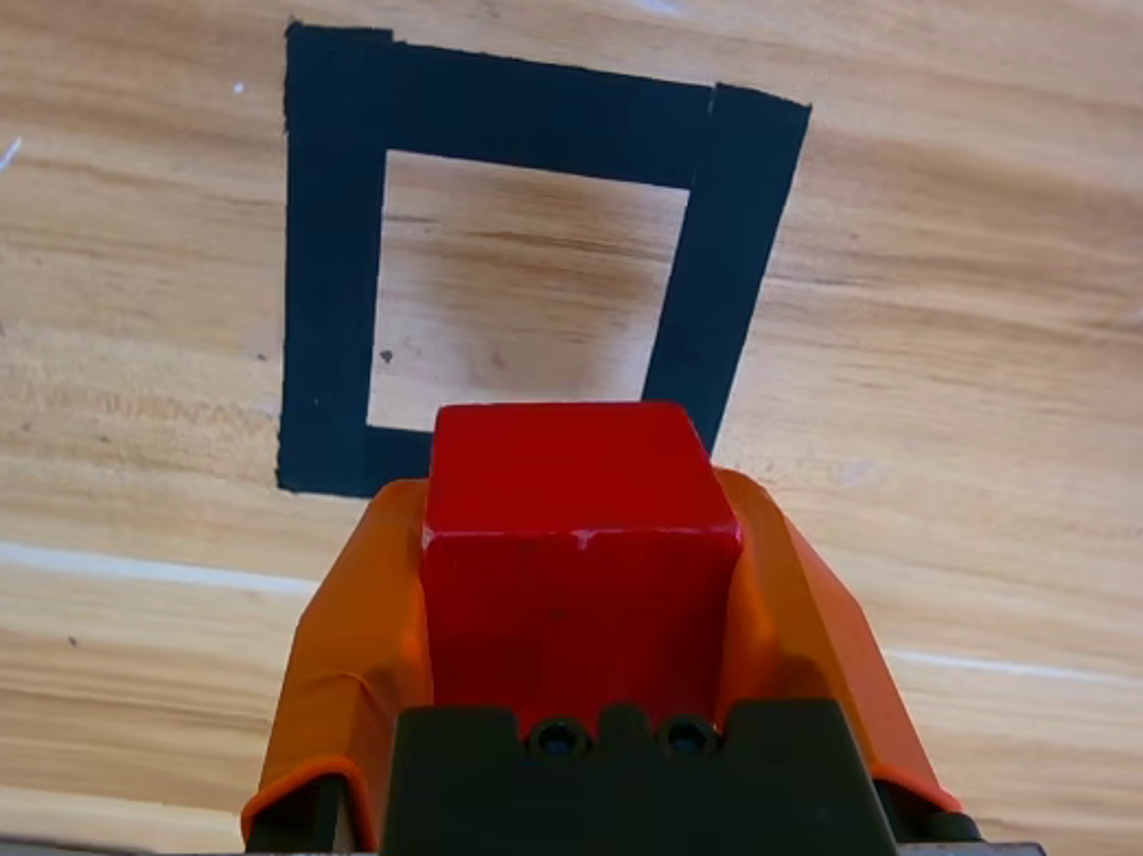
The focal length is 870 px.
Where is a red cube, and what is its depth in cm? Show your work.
Position in the image: (576, 526)
Opposite edges: (423, 567), (734, 567)
Size in pixels = 734 - 423 = 311 px
Actual size ≈ 4.0 cm
Distance = focal length × actual size / size in pixels = 870 × 4.0 / 311 = 11.2 cm
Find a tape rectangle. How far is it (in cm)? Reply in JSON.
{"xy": [329, 252], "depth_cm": 18.3}
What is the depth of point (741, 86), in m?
0.167
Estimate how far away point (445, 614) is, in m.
0.113
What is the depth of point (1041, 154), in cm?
17.2
